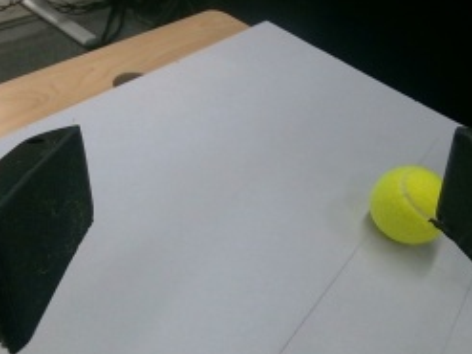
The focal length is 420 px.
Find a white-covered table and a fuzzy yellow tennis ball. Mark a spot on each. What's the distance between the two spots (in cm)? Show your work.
White-covered table: at (236, 173), depth ≈ 39.5 cm
Fuzzy yellow tennis ball: at (404, 203), depth ≈ 33.2 cm
Offset across the image ≈ 13.8 cm
Depth offset = 39.5 - 33.2 = 6.3 cm
Total distance = √(offset across the image² + depth offset²) = √(13.8² + 6.3²) = 15.2 cm
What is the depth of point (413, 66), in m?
1.10
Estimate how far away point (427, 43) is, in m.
1.05
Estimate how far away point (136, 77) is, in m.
0.51
